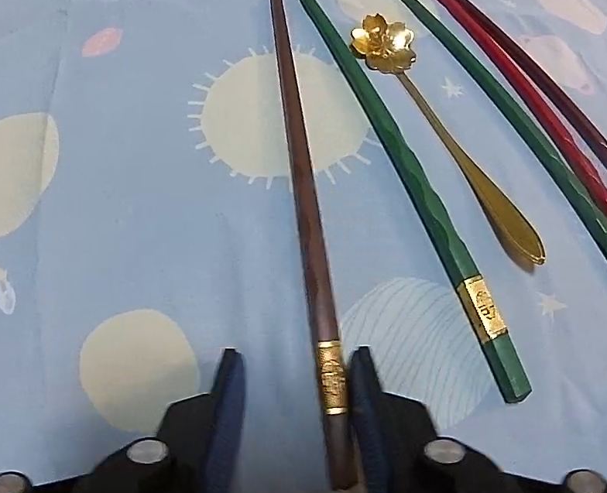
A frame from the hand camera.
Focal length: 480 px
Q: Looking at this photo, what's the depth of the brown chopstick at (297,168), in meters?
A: Depth: 0.156 meters.
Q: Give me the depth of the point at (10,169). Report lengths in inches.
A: It's about 5.9 inches away.
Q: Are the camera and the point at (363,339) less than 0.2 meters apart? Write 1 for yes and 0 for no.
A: 1
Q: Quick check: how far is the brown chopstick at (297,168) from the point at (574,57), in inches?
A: The distance is about 6.4 inches.
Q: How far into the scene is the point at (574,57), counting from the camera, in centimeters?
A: 20.0 centimeters or so.
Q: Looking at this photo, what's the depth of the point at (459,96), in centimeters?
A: The camera is 17.8 centimeters from the point at (459,96).
